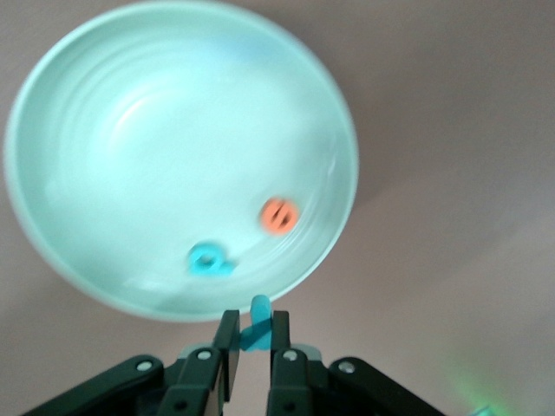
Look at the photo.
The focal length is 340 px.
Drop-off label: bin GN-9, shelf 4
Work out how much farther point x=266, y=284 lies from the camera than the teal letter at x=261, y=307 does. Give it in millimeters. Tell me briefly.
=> It's 94 mm deeper.
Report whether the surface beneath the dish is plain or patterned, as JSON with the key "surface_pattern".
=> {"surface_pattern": "plain"}
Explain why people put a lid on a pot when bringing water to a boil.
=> A lid traps heat and steam, so the water boils sooner and less energy is wasted.
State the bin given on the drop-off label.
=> The bin on the label is GN-9.
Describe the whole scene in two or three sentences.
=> A round, pale turquoise plate sits on a plain grayish-brown surface, with one small orange piece and one small blue piece on it. At the bottom edge, a black gripper holds a blue object between its fingers. A faint green glow shows toward the lower right.
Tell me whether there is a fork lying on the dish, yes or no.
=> No, there's no fork.
